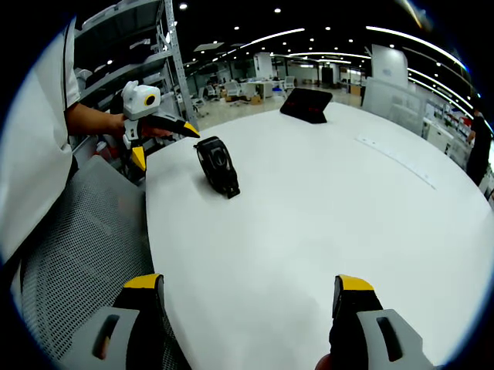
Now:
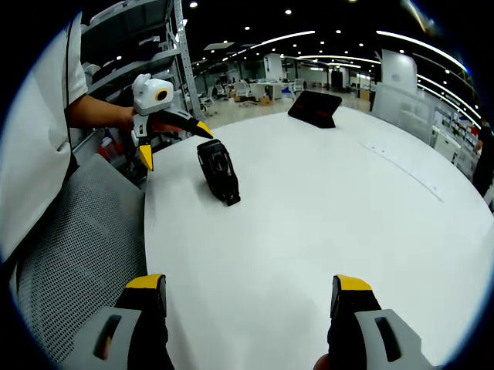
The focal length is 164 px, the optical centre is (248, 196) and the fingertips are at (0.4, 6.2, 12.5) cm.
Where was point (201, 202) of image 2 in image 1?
[201, 196]
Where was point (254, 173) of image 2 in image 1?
[251, 167]
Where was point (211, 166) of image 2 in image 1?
[211, 161]
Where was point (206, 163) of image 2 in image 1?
[206, 159]
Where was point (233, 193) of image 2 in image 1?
[233, 185]
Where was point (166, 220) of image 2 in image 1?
[169, 214]
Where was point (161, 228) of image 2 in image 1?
[162, 225]
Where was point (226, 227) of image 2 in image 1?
[225, 222]
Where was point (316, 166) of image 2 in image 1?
[310, 160]
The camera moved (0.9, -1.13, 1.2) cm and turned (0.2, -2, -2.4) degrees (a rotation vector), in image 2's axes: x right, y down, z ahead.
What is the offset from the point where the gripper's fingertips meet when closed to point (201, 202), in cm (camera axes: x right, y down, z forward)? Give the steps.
Match in image 1: (201, 196)
Lens distortion: small
With the camera's turn undone = (201, 196) rotated by (-0.2, 2, 2.4) degrees = (207, 195)
Disparity in y = 195 - 202 = -7 px, too small to triangulate
Depth by eye ≈ 26.4 cm
Right of the camera ≈ -7.8 cm
Down from the camera ≈ 1.0 cm
From the fingertips = (right, down, depth) - fingertips = (-7.8, 1.0, 26.4) - (0.4, 6.2, 12.5) = (-8.2, -5.2, 13.9) cm
Is that point where the fingertips would close? no
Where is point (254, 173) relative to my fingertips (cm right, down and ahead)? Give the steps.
Match in image 1: (251, 167)
Lens distortion: small
With the camera's turn undone = (251, 167) rotated by (-0.2, 2, 2.4) degrees = (258, 168)
Disparity in y = 168 - 173 = -5 px, too small to triangulate
Depth by eye ≈ 30.8 cm
Right of the camera ≈ 1.0 cm
Down from the camera ≈ -4.4 cm
From the fingertips = (right, down, depth) - fingertips = (1.0, -4.4, 30.8) - (0.4, 6.2, 12.5) = (0.6, -10.6, 18.3) cm
Is that point where the fingertips would close? no
